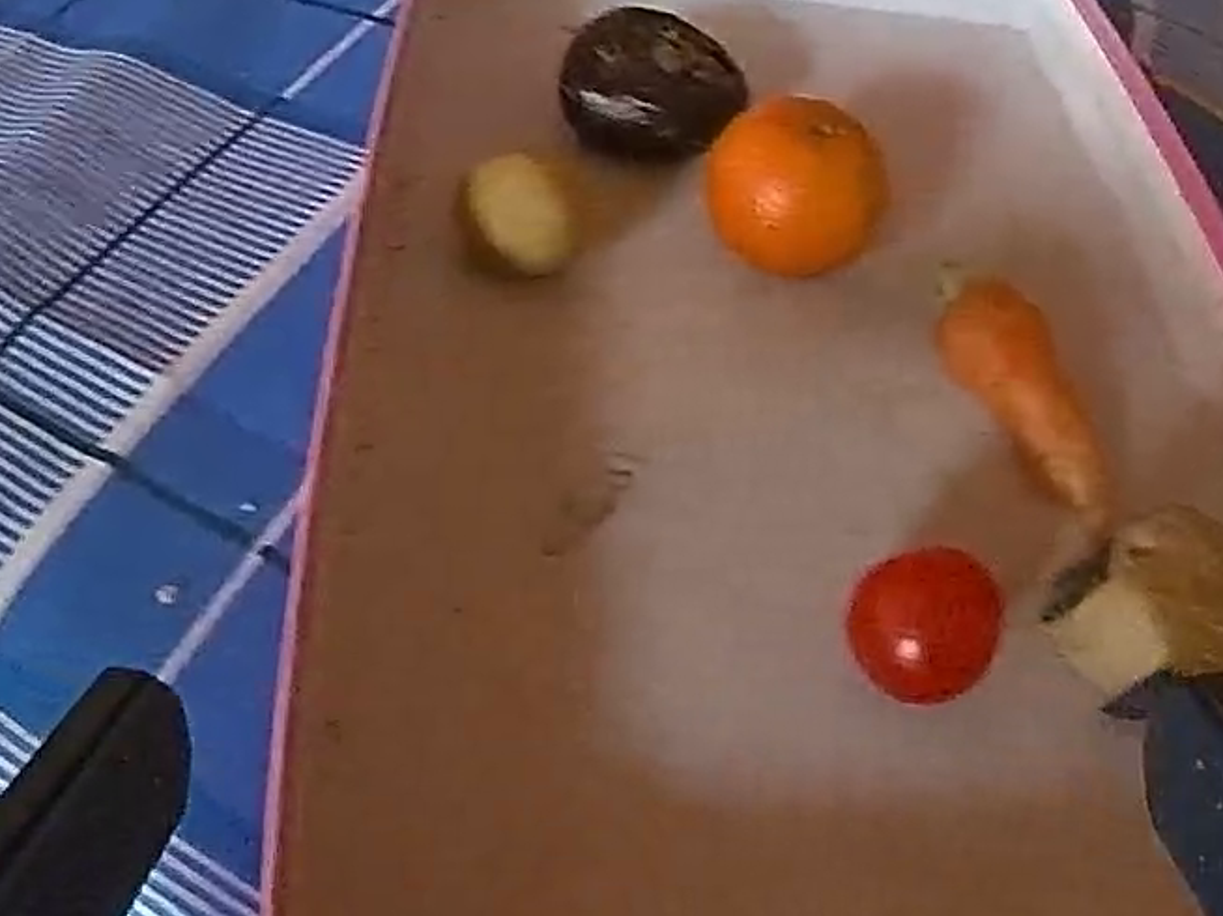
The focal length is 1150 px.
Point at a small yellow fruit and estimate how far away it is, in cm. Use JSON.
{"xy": [522, 221], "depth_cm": 22.5}
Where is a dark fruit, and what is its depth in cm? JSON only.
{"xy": [647, 85], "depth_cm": 25.7}
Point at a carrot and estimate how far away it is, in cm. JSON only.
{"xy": [1001, 346], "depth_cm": 22.1}
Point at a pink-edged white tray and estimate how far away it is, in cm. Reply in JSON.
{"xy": [616, 870], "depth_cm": 15.9}
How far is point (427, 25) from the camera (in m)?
0.270
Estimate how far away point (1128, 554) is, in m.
0.180
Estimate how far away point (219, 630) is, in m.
0.176
